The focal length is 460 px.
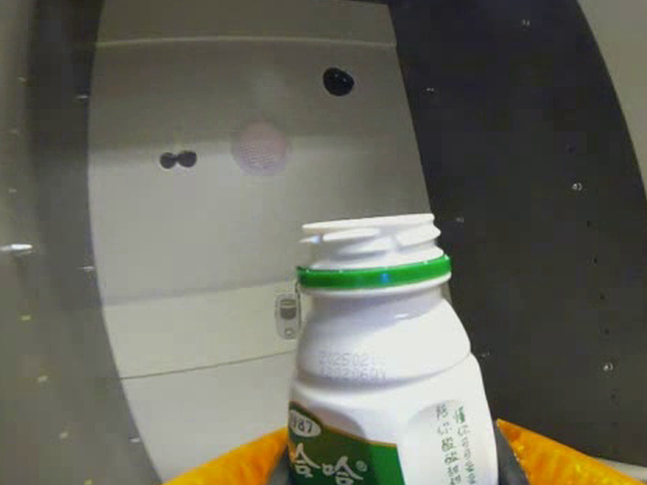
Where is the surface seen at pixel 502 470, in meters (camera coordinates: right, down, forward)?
(0.047, 0.075, 0.104)

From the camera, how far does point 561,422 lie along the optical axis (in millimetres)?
344

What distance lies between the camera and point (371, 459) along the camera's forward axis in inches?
3.61

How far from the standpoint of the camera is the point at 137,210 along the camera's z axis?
39.5 cm

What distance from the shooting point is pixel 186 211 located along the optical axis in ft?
1.338

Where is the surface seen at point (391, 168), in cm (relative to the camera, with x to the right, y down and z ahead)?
(7.4, -9.2, 47.9)

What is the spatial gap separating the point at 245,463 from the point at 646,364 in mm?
290

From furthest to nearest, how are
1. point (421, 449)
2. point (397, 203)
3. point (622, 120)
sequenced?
point (397, 203), point (622, 120), point (421, 449)

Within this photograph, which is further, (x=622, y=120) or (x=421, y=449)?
(x=622, y=120)

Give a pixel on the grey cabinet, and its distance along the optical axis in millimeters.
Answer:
[229,168], 425 millimeters

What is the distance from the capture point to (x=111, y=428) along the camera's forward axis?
276 millimetres

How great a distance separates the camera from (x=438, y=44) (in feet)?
1.392

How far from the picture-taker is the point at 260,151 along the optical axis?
0.436 meters

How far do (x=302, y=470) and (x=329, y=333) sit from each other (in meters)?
0.046

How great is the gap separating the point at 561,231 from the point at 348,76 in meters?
0.309

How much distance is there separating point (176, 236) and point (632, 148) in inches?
15.12

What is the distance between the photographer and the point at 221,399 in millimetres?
390

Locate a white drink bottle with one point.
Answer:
[386,433]

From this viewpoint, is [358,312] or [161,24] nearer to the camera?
[358,312]
